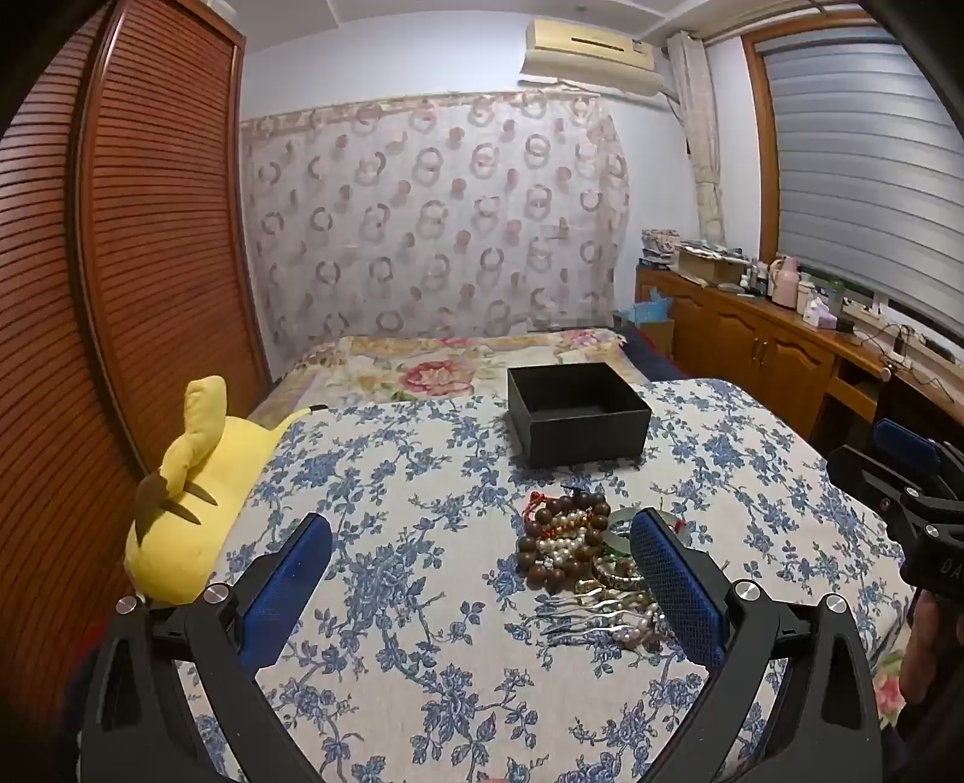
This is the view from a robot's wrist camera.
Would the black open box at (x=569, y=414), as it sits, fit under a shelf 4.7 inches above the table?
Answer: yes
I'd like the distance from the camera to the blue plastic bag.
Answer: ~74.2 inches
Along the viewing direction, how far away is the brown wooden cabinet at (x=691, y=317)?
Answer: ~67.8 inches
